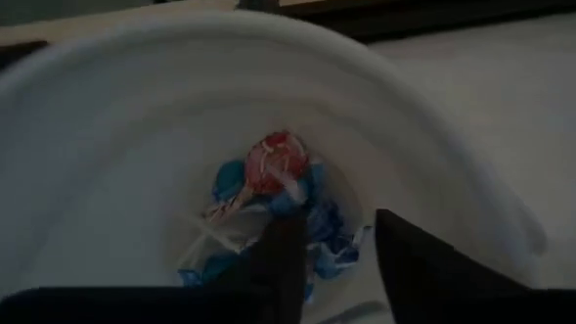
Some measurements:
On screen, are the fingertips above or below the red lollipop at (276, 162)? Below
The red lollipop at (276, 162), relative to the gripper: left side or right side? left
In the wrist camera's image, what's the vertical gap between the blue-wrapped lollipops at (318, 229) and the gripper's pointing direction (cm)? down by 2.9
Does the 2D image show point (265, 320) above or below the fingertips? Below
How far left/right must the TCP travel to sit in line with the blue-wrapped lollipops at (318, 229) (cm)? left by 0.9
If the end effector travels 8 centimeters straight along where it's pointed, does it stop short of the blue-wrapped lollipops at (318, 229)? Nope
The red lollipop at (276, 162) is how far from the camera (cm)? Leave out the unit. 15.6
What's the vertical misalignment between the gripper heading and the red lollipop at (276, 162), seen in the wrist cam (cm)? up by 0.6
